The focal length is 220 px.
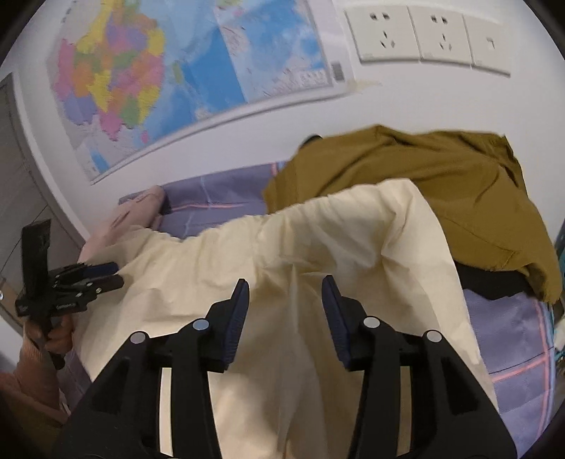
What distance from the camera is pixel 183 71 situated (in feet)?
0.920

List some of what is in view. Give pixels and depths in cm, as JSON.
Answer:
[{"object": "olive garment", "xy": [424, 184], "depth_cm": 18.4}]

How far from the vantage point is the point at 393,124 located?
248 millimetres

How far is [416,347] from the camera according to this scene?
0.198 ft

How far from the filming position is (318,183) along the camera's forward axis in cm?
22.1

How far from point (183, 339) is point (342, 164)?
20.6 cm

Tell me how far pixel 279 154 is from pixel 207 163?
16.3 centimetres

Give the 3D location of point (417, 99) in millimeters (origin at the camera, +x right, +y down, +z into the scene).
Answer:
(181, -176, 211)

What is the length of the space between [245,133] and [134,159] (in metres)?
0.384

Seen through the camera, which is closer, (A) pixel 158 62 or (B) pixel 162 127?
(A) pixel 158 62

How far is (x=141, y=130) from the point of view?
407mm

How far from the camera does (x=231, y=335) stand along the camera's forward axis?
0.246ft

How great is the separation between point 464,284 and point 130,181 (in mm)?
782

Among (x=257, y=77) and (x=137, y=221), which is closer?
(x=257, y=77)

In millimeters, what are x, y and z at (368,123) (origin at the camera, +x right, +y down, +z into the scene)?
(120, -149, 263)

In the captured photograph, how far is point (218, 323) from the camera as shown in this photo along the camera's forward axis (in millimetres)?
78

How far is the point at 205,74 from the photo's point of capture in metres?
0.279

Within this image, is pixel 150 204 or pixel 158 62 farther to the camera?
pixel 150 204
